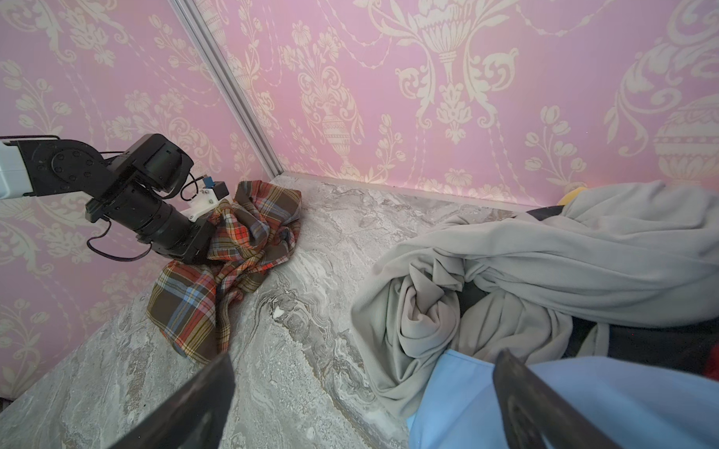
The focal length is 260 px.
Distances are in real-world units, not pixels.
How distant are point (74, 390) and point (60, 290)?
21.4 cm

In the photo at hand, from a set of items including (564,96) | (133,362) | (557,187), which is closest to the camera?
(564,96)

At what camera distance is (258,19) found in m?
0.53

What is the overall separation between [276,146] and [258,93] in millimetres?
153

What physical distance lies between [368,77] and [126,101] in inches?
21.02

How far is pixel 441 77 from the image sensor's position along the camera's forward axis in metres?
0.39

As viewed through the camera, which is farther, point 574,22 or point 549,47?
point 549,47

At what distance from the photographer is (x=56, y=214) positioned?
1.718ft

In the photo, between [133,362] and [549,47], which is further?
[133,362]

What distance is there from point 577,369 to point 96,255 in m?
0.82

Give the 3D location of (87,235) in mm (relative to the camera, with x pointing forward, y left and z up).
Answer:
(565, 581, -22)

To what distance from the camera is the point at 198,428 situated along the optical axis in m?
0.08

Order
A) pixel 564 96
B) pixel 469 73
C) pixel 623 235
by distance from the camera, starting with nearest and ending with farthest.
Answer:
pixel 623 235 → pixel 564 96 → pixel 469 73

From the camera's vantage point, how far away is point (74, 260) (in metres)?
0.56

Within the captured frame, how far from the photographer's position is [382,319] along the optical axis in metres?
0.29

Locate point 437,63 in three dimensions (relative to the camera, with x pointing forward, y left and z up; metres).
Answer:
(0.383, -0.115, 0.224)

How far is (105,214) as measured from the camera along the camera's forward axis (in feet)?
1.17

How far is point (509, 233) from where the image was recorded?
0.26 meters

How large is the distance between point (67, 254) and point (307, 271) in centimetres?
51.4

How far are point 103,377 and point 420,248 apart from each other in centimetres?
57.5

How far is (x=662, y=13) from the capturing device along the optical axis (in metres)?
0.24

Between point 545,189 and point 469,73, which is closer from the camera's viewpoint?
point 469,73

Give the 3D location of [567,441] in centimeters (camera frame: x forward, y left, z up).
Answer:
(6.3, -4.8, -4.7)
